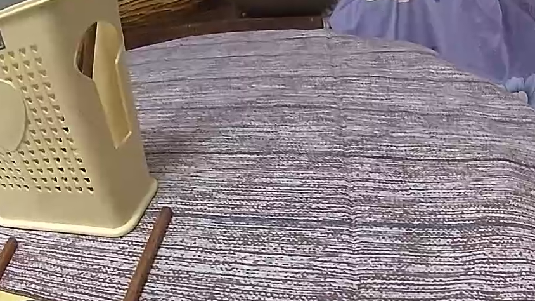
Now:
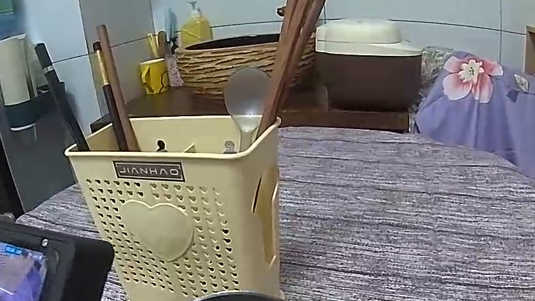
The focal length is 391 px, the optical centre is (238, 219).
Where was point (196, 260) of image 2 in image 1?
[37, 142]
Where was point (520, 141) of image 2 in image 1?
[446, 41]
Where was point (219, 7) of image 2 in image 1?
out of view
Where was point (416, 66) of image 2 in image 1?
out of view
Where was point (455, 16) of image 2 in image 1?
out of view
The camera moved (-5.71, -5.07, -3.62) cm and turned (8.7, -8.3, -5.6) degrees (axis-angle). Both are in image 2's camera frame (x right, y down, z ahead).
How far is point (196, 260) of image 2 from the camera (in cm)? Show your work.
Same point in image 1: (37, 142)
Lens distortion: too large to triangulate
Depth by eye ≈ 26.6 cm
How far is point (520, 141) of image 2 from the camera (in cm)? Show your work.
Same point in image 1: (446, 41)
Lens distortion: too large to triangulate
Depth by eye ≈ 63.8 cm
